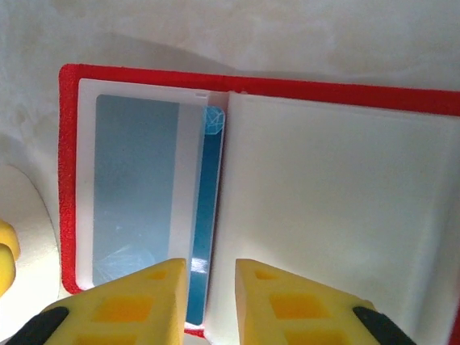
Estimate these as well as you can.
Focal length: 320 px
side offset the red cover near <445, 103>	right by 6 cm
vertical aim offset for the red cover near <445, 103>, gripper frame	up by 5 cm
